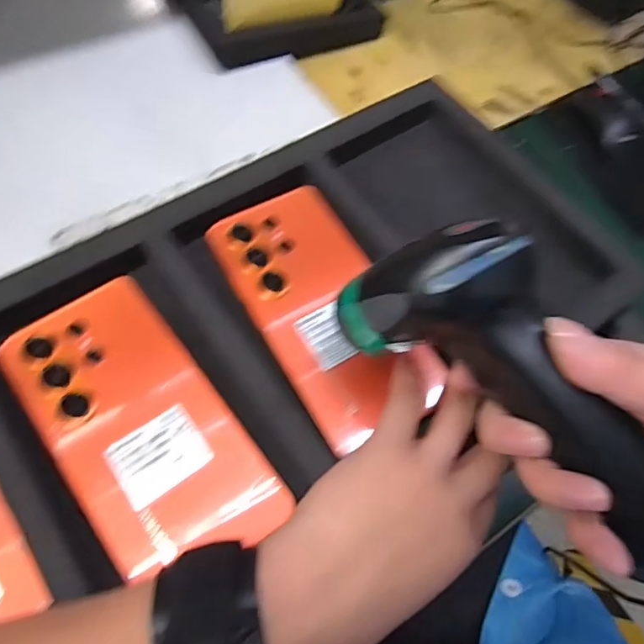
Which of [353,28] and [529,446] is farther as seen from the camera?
[353,28]

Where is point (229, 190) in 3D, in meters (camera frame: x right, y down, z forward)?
(-0.058, -0.084, 0.322)

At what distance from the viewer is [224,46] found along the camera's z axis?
56.5 centimetres

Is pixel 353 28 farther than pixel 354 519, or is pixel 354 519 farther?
pixel 353 28

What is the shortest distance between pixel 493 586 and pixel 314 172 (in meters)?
0.45

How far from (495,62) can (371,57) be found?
156 mm

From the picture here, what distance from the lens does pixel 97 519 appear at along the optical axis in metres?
0.24

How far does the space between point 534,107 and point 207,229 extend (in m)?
0.48

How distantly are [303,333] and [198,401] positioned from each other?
6.9cm

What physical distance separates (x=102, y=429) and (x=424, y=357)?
172mm

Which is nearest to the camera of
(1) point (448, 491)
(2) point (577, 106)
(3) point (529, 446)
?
(3) point (529, 446)

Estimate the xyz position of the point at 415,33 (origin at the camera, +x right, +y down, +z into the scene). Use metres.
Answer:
(0.123, -0.374, 0.641)

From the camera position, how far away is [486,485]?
23.4 centimetres

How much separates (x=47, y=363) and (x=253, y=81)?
0.43m

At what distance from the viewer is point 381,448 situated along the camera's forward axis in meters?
0.22

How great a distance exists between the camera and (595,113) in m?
0.59

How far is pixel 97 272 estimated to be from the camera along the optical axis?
0.29 meters

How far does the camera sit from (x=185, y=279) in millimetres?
292

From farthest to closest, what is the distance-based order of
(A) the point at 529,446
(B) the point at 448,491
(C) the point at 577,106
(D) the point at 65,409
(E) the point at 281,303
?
(C) the point at 577,106 → (E) the point at 281,303 → (D) the point at 65,409 → (B) the point at 448,491 → (A) the point at 529,446

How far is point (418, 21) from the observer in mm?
655

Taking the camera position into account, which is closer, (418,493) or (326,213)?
(418,493)

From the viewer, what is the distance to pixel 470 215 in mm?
342

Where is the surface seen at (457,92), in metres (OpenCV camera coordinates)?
(0.166, -0.278, 0.597)
